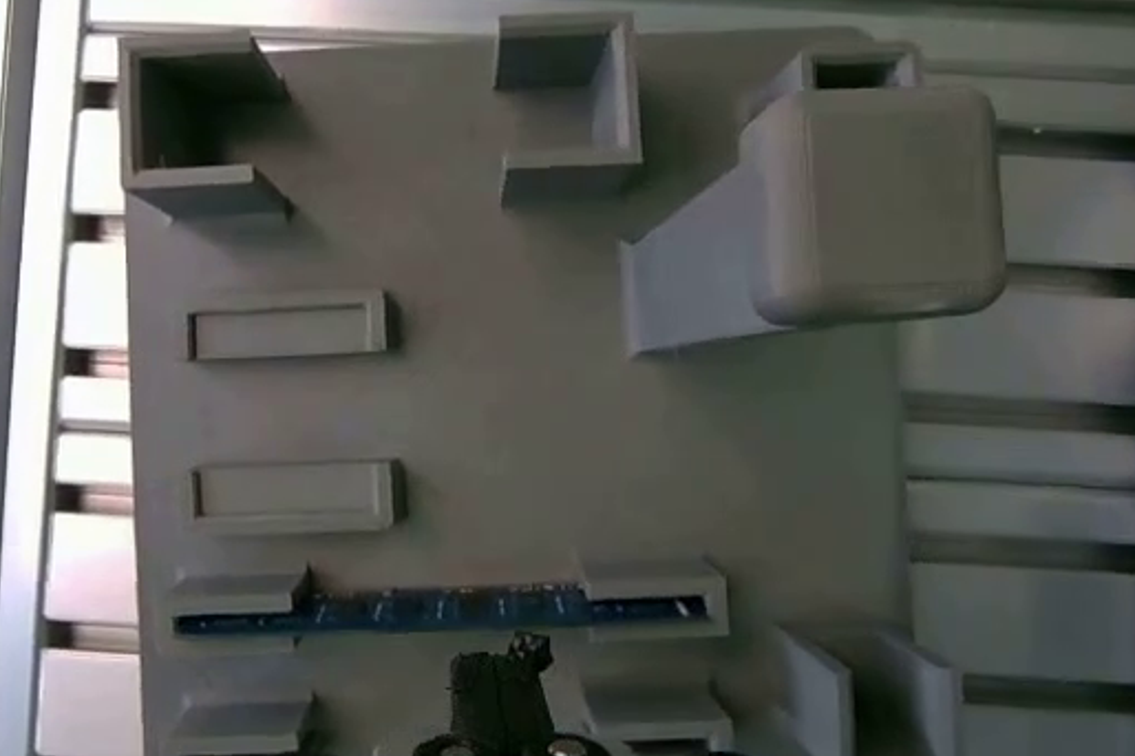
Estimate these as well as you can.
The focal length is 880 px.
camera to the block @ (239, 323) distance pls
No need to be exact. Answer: It's 24 centimetres away.
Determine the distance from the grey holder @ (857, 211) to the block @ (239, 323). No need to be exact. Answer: I get 17 centimetres.
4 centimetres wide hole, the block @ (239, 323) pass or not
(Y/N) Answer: Y.
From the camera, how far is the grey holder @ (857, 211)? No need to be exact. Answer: 11 centimetres from the camera.
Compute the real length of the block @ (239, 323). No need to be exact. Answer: That's around 5 centimetres.
